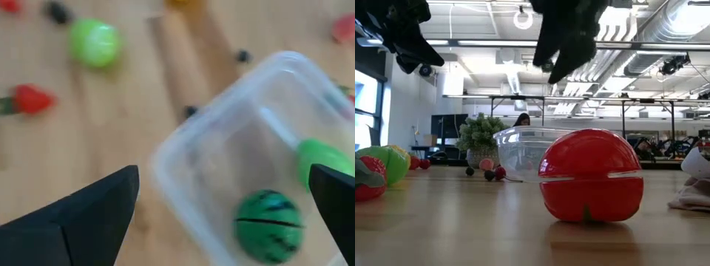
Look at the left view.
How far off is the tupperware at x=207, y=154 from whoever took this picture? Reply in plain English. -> It's about 25.8 cm away.
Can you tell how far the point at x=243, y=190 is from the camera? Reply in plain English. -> Maybe 24.7 cm.
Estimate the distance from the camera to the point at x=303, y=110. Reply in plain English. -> The depth is 25.9 cm.
